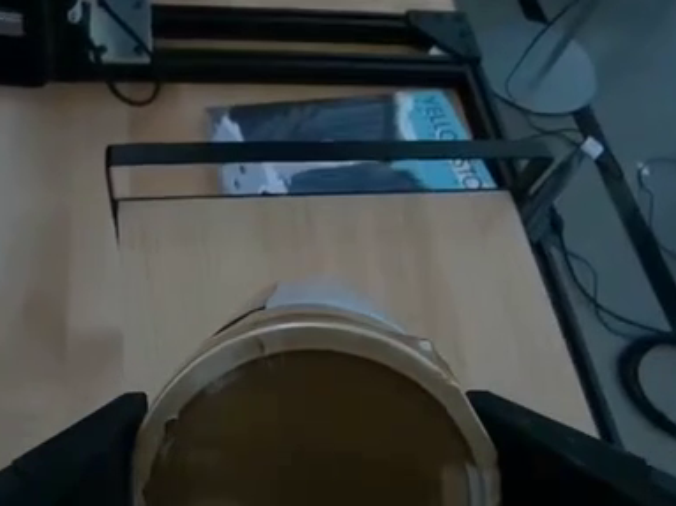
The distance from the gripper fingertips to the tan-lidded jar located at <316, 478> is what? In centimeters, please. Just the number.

2.1

